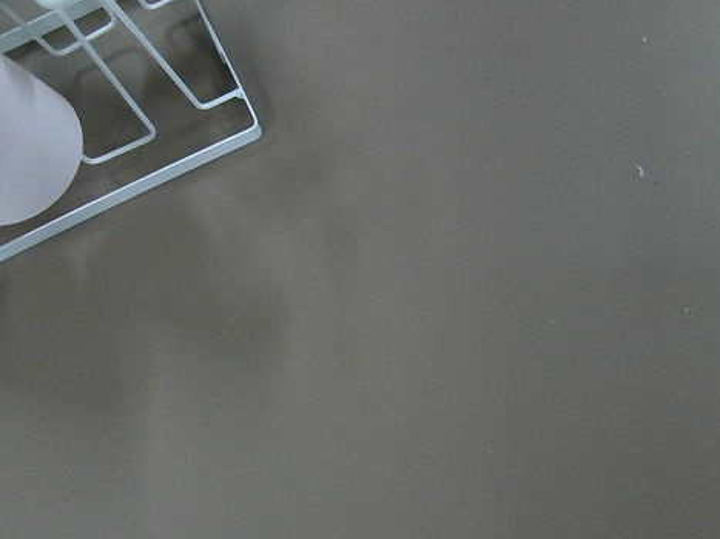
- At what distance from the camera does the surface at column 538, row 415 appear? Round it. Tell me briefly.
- Close to 39 centimeters.
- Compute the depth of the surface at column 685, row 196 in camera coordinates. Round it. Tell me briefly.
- The depth is 42 centimeters.
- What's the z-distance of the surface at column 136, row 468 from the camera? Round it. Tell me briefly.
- I'd estimate 40 centimeters.
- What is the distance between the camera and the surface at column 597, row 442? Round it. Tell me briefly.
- The surface at column 597, row 442 sits about 39 centimeters away.
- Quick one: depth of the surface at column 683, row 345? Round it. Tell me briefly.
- Approximately 40 centimeters.
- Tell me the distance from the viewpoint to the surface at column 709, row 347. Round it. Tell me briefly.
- Roughly 39 centimeters.
